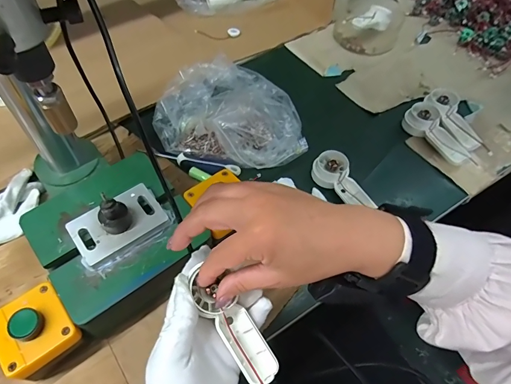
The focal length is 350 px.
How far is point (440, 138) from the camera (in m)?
0.49
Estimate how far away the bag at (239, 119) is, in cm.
51.2
